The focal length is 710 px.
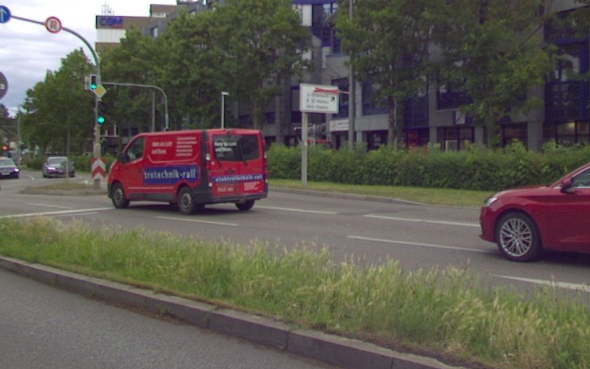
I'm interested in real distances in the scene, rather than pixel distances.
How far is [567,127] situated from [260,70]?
21195mm

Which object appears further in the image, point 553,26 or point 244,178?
point 553,26

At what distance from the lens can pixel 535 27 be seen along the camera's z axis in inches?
1156

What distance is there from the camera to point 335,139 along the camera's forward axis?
167ft

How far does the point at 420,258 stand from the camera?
1012 cm

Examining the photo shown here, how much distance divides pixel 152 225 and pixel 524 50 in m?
20.6

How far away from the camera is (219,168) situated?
15605 mm

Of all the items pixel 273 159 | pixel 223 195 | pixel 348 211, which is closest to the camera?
pixel 223 195

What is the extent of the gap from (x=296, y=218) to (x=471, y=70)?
1807 centimetres

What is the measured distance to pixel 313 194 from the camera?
2340 cm

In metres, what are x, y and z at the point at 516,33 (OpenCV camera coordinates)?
(10.24, -6.79, 31.79)

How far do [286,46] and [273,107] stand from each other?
10456mm

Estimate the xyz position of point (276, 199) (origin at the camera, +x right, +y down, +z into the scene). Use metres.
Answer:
(-0.37, 0.32, 16.22)

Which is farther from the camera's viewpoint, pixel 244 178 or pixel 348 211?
pixel 348 211

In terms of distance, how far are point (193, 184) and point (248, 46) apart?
33.9m

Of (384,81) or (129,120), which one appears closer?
(384,81)

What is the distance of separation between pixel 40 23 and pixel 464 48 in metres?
17.5

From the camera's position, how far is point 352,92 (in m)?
40.2

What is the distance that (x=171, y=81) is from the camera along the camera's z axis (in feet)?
189

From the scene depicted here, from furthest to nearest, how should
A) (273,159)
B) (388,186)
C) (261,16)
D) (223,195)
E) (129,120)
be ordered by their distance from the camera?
(129,120) → (261,16) → (388,186) → (273,159) → (223,195)

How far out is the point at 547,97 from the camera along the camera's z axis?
34.6m

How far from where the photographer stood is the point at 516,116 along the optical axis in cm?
3550

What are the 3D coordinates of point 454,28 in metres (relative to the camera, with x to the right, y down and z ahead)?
(7.71, -7.25, 33.30)
